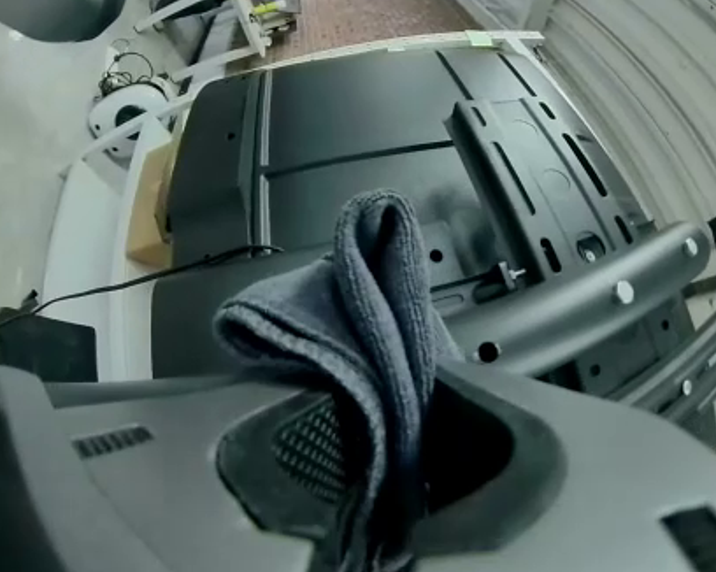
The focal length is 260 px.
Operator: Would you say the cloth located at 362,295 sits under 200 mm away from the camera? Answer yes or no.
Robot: Yes.
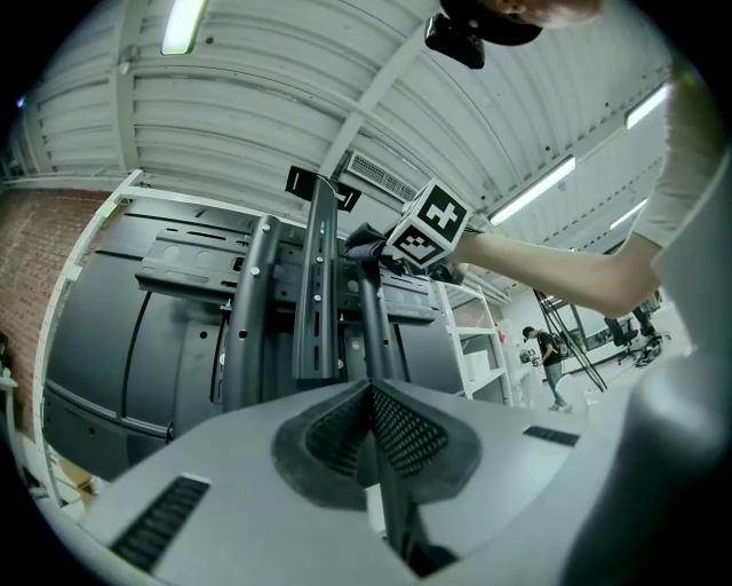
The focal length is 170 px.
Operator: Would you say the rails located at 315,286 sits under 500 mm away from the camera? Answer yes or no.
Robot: Yes.
